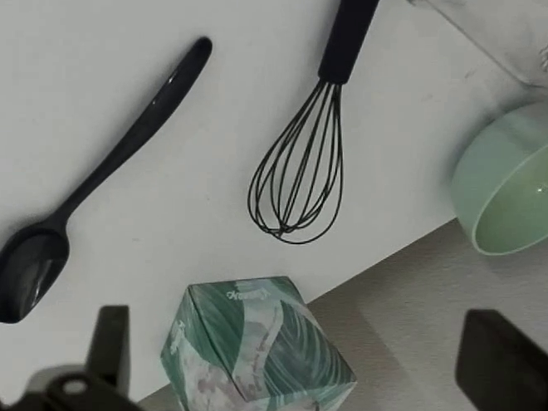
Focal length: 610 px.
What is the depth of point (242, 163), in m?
0.470
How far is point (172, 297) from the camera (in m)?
0.564
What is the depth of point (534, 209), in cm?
58.8
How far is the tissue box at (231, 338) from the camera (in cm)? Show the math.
Real size ≈ 13.8 cm
Edges: (195, 285), (280, 410)
Size in the image = √((280 − 195)² + (410 − 285)²) = 151 px
Distance = focal length × real size ÷ size in the image = 610 × 13.8 ÷ 151 = 55.7 cm
